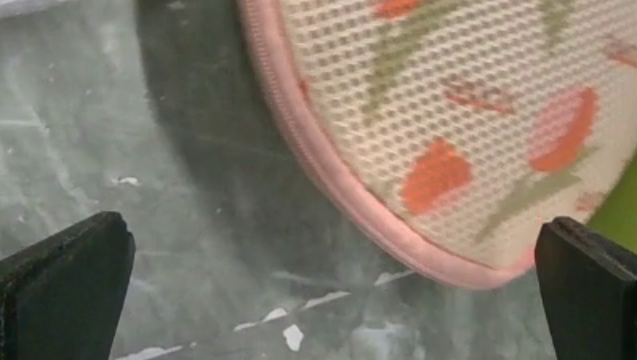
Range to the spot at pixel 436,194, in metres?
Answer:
Around 0.178 m
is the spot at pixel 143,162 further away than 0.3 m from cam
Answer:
No
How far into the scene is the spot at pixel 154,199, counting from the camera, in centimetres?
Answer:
Around 18.7 cm
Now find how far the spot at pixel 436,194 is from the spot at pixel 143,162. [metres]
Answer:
Around 0.076 m
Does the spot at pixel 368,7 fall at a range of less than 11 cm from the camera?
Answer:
No
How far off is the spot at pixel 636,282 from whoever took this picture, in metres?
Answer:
Around 0.097 m
